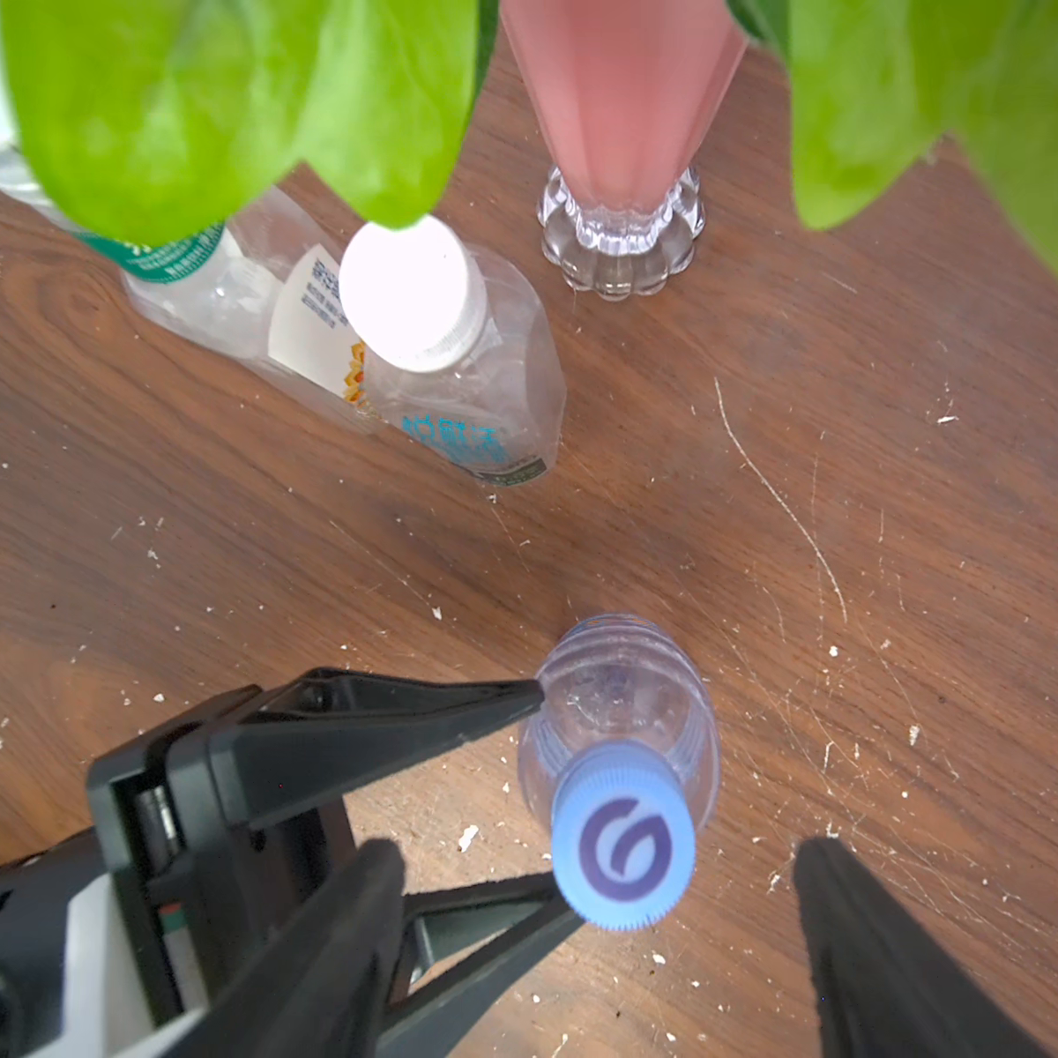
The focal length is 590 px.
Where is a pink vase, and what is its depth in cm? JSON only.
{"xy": [630, 68], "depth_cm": 17.8}
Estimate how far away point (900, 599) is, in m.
0.331
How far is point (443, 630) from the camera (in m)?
0.331
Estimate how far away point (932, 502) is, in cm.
33.5
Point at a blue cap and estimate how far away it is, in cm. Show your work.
Pixel: (625, 843)
Endpoints: (552, 835), (695, 835)
Span in pixels = 695 - 552 = 143 px
Physical span ≈ 3.1 cm
Depth = focal length × physical span / span in pixels = 590 × 3.1 / 143 = 12.8 cm
